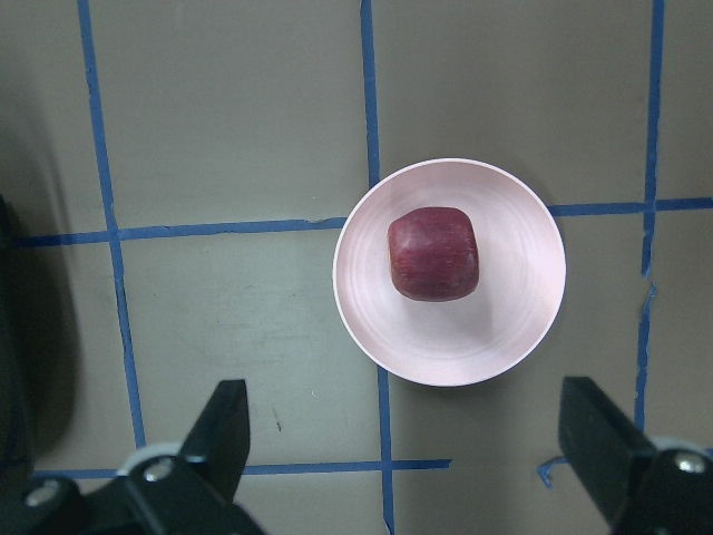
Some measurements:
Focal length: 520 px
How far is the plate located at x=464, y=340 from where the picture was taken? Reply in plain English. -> The plate sits about 47.1 centimetres away.
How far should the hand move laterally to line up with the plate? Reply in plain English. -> Something like 7.1 centimetres right.
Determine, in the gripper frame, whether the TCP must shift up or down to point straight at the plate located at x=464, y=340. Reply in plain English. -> Shift down.
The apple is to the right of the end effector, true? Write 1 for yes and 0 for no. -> 1
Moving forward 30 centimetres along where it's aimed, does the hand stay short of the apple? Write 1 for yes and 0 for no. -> 0
